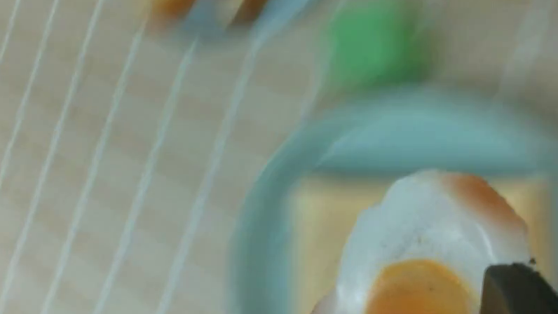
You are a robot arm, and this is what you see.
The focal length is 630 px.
### Tell me which of the point at (x=57, y=116) and the egg @ (x=411, y=303) sits nearer to the lens.
The egg @ (x=411, y=303).

